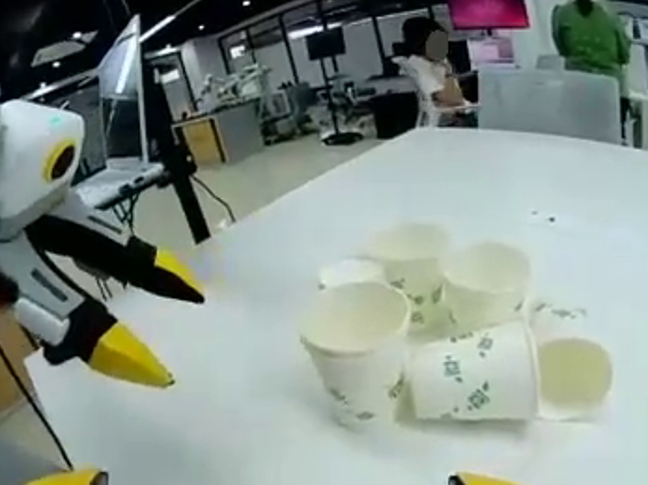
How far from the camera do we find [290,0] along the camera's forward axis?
5037mm

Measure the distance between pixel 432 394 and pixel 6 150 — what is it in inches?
11.38

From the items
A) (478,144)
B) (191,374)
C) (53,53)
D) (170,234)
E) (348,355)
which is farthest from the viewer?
(53,53)

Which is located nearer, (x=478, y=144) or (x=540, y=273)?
(x=540, y=273)

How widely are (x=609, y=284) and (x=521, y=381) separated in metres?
0.241

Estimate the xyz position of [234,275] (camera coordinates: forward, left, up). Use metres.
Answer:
(0.522, 0.122, -0.044)

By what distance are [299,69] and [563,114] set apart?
5.095 meters

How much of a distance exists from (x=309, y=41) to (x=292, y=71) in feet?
4.618

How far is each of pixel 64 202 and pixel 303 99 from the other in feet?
17.944

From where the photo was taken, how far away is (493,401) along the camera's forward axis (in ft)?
0.716

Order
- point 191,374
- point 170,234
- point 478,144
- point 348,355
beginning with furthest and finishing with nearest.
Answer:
point 170,234
point 478,144
point 191,374
point 348,355

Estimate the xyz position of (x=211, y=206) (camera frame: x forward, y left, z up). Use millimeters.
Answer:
(3369, 983, 335)

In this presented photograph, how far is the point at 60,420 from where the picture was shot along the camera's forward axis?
30.7 cm

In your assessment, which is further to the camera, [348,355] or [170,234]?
[170,234]

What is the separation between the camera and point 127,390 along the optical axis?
339mm

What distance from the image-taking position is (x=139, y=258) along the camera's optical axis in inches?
9.92

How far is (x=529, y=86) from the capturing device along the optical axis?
96.8 cm

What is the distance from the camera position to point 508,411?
0.216m

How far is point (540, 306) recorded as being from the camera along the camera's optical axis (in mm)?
263

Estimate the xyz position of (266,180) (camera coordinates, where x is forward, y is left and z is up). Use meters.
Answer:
(3.710, 0.545, 0.606)

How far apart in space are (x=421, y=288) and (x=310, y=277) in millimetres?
183

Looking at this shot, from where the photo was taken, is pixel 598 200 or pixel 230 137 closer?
pixel 598 200

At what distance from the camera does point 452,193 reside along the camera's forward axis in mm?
647
